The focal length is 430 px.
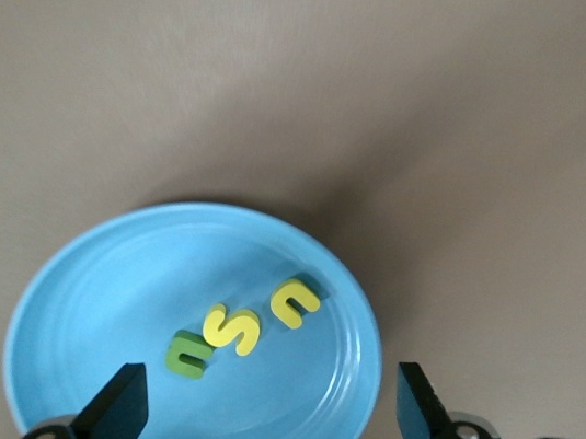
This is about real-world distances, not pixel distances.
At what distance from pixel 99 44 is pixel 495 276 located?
25.7cm

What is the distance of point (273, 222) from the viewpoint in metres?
0.211

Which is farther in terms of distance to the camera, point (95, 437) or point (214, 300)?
point (214, 300)

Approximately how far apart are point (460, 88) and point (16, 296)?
0.270 m

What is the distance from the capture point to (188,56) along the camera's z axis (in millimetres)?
212

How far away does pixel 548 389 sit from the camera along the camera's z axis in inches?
11.25

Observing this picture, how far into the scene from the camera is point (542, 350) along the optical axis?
27.7 centimetres

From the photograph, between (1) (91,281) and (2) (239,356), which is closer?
(1) (91,281)

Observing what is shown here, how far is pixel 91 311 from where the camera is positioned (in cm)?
23.3

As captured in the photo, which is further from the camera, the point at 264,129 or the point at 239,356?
the point at 239,356

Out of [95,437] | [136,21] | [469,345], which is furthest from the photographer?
[469,345]

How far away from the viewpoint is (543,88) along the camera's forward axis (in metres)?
0.232

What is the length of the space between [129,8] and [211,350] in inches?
7.25

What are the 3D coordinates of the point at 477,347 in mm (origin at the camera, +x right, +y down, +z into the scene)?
(119, 83, 272)

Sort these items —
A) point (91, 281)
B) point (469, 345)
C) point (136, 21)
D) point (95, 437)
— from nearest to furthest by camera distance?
point (95, 437) → point (136, 21) → point (91, 281) → point (469, 345)

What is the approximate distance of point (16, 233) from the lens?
227 mm

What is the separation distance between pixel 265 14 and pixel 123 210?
12.6 centimetres

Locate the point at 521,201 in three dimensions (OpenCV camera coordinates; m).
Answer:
(0.136, -0.010, 0.249)

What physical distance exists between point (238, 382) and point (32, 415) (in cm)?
11.1

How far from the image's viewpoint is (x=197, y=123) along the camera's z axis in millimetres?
220

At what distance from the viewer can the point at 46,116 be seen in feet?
0.699

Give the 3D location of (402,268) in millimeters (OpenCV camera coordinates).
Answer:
(65, 29, 253)

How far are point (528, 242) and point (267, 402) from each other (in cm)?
18.6
